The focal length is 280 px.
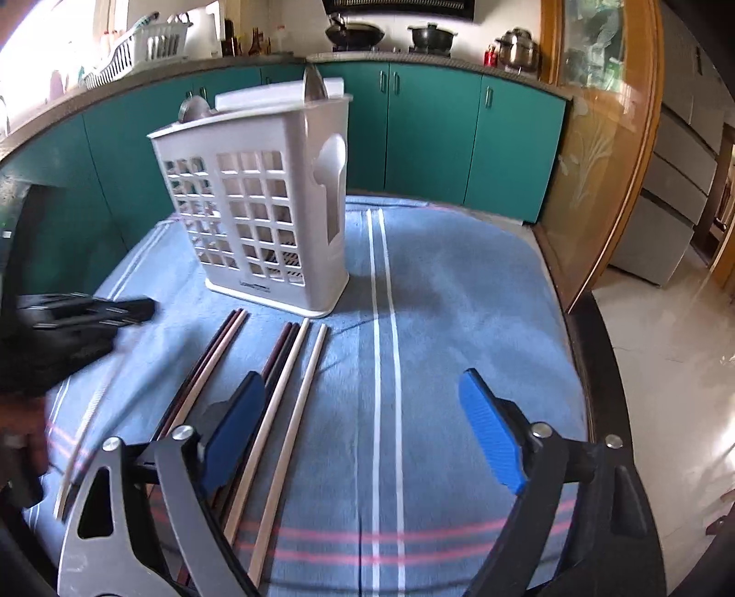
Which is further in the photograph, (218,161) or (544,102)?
(544,102)

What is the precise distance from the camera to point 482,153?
44.77 inches

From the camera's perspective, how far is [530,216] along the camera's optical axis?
128.0cm

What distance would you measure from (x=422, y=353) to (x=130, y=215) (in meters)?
0.734

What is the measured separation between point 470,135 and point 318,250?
128.1cm

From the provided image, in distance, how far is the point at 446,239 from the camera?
28.7 centimetres

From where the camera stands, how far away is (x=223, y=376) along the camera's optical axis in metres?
0.185

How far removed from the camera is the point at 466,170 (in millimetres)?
1226

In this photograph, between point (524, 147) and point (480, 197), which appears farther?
point (480, 197)

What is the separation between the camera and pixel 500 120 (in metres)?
0.991

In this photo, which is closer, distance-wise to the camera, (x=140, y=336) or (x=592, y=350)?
(x=140, y=336)

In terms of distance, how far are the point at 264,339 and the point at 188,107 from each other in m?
0.205

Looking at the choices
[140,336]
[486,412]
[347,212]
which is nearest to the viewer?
[486,412]

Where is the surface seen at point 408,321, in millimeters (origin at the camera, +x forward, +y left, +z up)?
(220, -35, -18)

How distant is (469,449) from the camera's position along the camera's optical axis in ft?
0.487

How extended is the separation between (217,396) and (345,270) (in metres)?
0.149

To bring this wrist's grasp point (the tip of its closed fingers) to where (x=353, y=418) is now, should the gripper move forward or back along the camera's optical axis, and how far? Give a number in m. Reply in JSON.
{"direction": "forward", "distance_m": 0.038}

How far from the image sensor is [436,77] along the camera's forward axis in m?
0.941

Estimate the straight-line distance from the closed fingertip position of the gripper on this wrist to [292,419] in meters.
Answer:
0.068

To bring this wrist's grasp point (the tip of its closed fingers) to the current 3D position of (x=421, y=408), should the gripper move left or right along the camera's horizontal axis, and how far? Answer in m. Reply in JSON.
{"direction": "right", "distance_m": 0.036}

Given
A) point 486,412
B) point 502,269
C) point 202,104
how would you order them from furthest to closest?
point 502,269 > point 202,104 > point 486,412

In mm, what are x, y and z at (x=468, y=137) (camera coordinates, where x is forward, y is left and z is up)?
(1104, -494, 755)

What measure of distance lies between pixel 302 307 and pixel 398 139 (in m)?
1.278

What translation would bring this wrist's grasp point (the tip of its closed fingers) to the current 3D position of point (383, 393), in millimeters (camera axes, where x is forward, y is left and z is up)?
(49, -12, -26)

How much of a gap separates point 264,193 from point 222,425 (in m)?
0.131

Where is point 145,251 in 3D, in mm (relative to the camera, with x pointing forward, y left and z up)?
(298, 296, 64)

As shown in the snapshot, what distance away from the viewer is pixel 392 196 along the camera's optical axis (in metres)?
1.442
